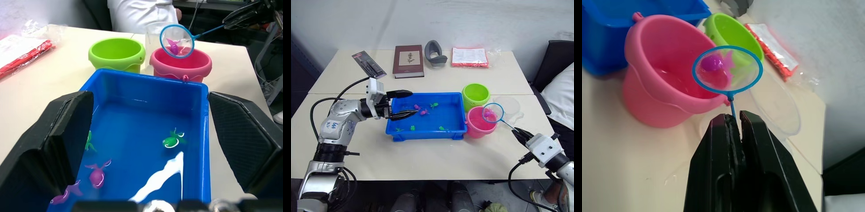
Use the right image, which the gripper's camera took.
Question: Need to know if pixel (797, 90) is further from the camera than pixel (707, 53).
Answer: Yes.

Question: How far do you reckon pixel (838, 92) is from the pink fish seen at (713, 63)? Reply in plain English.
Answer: 631 mm or so.

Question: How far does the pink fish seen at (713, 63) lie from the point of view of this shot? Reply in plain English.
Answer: The pink fish seen at (713, 63) sits about 191 mm away.

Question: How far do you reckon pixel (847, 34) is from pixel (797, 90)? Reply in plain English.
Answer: That's roughly 245 mm.

